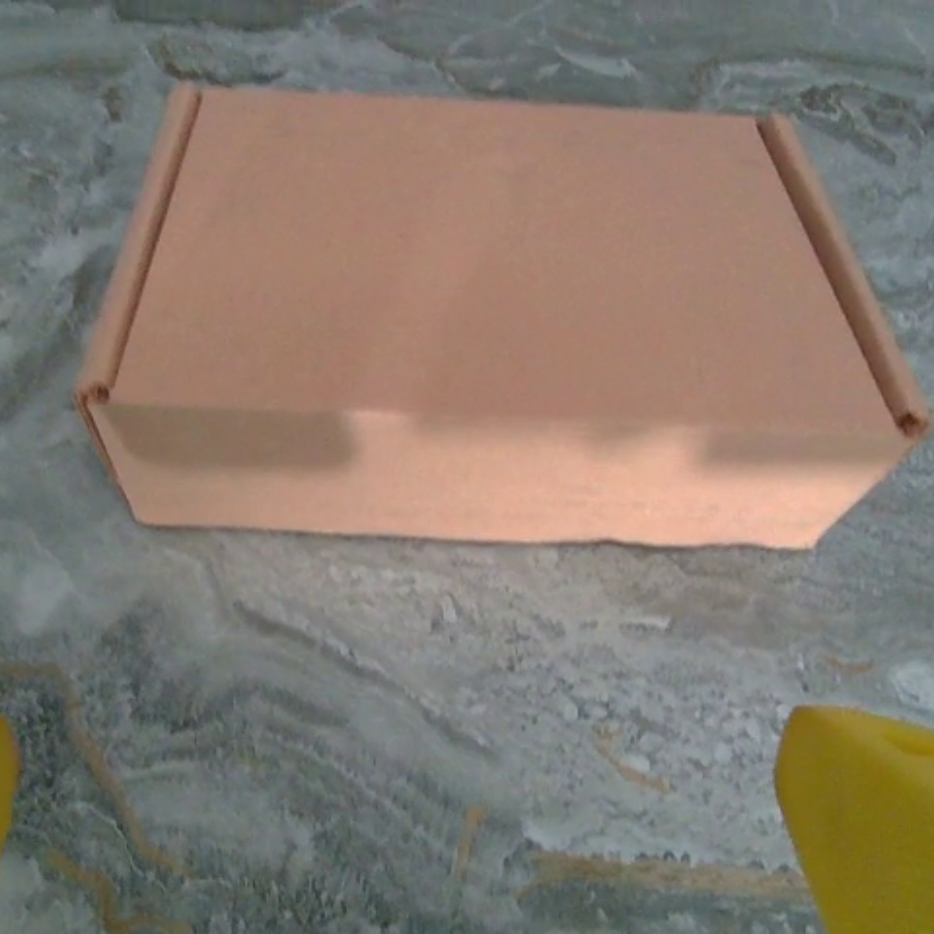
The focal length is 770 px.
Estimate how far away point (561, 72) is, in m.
0.278
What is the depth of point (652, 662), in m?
0.152
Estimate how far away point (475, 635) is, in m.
0.154
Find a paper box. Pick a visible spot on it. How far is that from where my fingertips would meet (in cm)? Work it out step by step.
Where the fingertips would meet: at (391, 755), depth ~ 9.3 cm
Paper box: at (499, 312), depth ~ 14.8 cm
Forward = object depth - fingertip depth = 14.8 - 9.3 = 5.5 cm
Right of the fingertips ~ 2.1 cm
Down from the fingertips ~ -6.5 cm
Straight-line distance = sqrt(forward**2 + right**2 + down**2) = sqrt(5.5**2 + 2.1**2 + (-6.5)**2) = 8.8 cm
